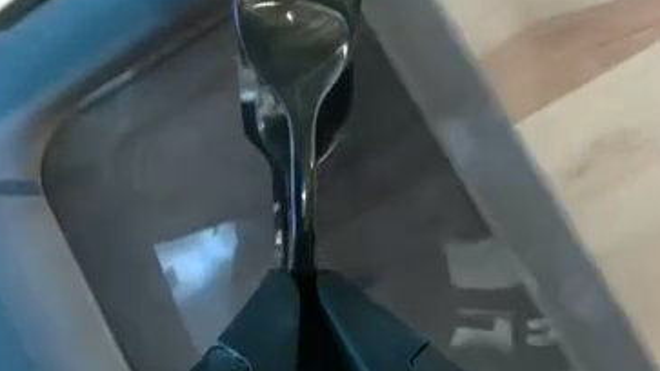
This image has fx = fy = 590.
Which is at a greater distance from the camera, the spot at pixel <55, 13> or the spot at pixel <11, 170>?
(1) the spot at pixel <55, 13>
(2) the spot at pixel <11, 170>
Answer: 2
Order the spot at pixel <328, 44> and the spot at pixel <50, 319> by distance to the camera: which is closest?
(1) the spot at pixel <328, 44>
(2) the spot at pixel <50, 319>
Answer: 1
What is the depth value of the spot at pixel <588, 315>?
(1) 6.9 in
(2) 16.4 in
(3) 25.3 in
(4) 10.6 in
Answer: 1
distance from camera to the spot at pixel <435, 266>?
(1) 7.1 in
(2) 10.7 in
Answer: 1
